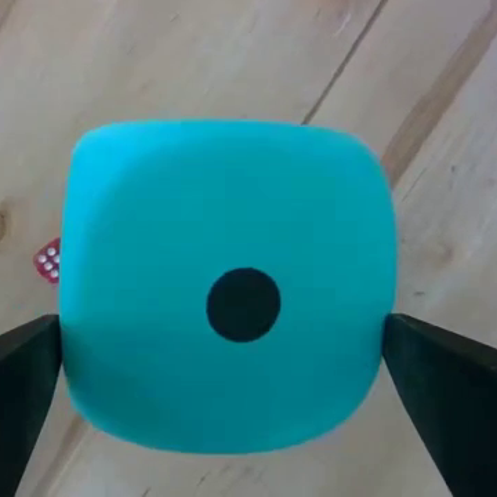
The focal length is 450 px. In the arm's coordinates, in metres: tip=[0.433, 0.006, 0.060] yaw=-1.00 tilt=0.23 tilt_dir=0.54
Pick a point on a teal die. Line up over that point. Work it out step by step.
Teal die: pixel (228, 285)
Spot straight below the gripper: (226, 330)
Error right in the picture ≈ 0.000 m
Error up in the picture ≈ 0.012 m
Picture right, in the arm's axes = (cos(yaw), sin(yaw)) = (cos(-1.00), sin(-1.00)) = (0.540, -0.841)
Picture up, in the arm's axes = (-sin(yaw), cos(yaw)) = (0.841, 0.540)
Move = error right * picture right + error up * picture up = 0.000 * (0.540, -0.841) + 0.012 * (0.841, 0.540) = (0.010, 0.006) m
New position = tip + move = (0.433, 0.006) + (0.010, 0.006) = (0.443, 0.012) m
Distance to move = sqrt(0.010^2 + 0.006^2) = 0.012 m
Lined up before the move (within 0.02 m)? 0.012 < 0.02, so yes
